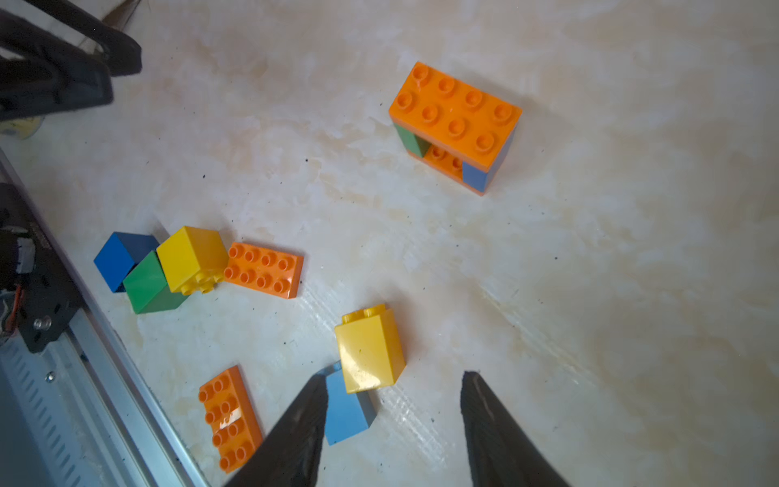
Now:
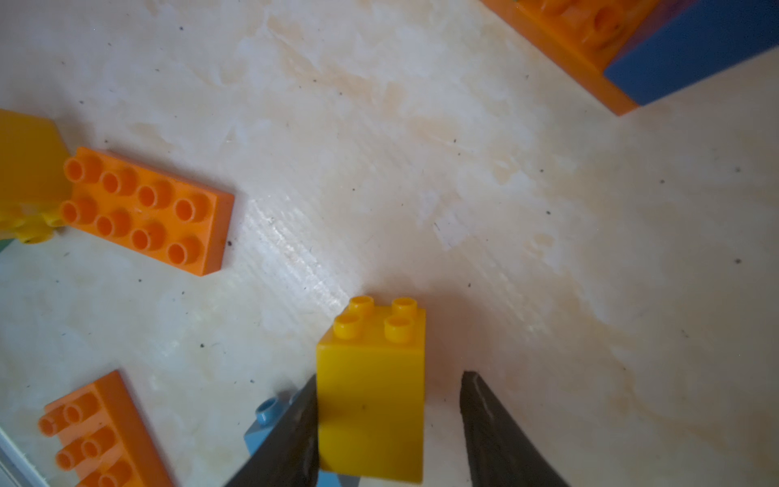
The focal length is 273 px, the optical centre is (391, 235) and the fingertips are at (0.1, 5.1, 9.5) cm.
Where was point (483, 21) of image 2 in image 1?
[414, 164]
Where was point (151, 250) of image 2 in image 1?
[264, 287]
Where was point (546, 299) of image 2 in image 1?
[464, 291]
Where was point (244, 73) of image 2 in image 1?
[309, 198]
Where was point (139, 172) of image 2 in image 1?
[261, 250]
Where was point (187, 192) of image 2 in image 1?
[283, 256]
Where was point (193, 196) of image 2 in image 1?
[286, 257]
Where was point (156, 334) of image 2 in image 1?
[260, 339]
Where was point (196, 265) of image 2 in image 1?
[286, 292]
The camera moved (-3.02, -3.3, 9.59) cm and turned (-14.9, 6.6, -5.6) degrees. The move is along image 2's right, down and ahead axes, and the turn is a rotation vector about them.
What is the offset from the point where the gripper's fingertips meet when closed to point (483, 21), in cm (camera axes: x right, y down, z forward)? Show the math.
Match in image 1: (414, 164)
Lens distortion: small
Without the rotation = (414, 164) rotated by (14.9, -6.6, 5.6) degrees = (394, 83)
Parallax in x = 394 − 483 = -89 px
Pixels from centre = 394 − 391 = 3 px
Depth = (focal length × move right − pixels from centre × move ahead) ÷ parallax = (273 × (-3.02) − 3 × 9.59) ÷ (-89) = (-824.46 − 28.77) ÷ (-89) = -853.23 ÷ (-89) = 9.6 cm
Right of the camera ≈ 3.2 cm
Down from the camera ≈ -7.0 cm
From the fingertips = (right, down, depth) − fingertips = (3.2, -7.0, 9.6) − (0.1, 5.1, 9.5) = (3.1, -12.1, 0.1) cm
Between the fingers? no
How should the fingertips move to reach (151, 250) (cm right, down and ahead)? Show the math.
Match in image 1: (264, 287)
Lens distortion: small
Without the rotation = (264, 287) rotated by (14.9, -6.6, 5.6) degrees = (224, 202)
Parallax in x = 224 − 151 = 73 px
Pixels from centre = 224 − 391 = -167 px
Depth = (focal length × move right − pixels from centre × move ahead) ÷ parallax = (273 × (-3.02) − (-167) × 9.59) ÷ 73 = (-824.46 − (-1601.53)) ÷ 73 = 777.07 ÷ 73 = 10.6 cm
Right of the camera = (x − centre x) × depth ÷ focal length = (151 − 391) × 10.6 ÷ 273 = -9.3 cm
Down from the camera = (y − centre y) × depth ÷ focal length = (250 − 235) × 10.6 ÷ 273 = 0.6 cm
From the fingertips = (right, down, depth) − fingertips = (-9.3, 0.6, 10.6) − (0.1, 5.1, 9.5) = (-9.4, -4.5, 1.1) cm
Between the fingers? no
